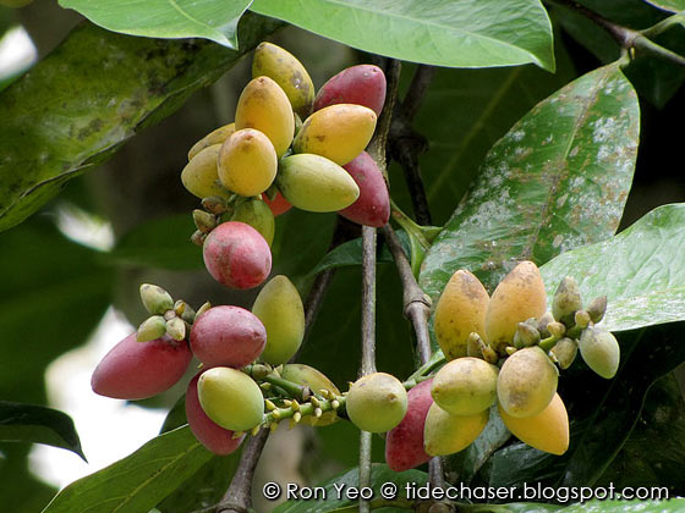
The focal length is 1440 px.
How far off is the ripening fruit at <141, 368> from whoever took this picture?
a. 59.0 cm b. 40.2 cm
b

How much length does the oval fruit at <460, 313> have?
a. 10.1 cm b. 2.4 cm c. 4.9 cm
b

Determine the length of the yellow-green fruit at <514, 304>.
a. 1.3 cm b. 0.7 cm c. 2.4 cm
c

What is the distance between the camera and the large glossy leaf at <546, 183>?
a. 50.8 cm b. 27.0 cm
a

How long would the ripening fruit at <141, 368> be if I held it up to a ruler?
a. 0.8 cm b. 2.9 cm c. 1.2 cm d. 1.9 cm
b

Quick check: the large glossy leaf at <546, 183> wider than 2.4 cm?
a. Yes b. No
a

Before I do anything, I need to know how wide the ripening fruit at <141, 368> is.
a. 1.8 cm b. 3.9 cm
a

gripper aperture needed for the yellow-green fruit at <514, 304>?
1.4 cm

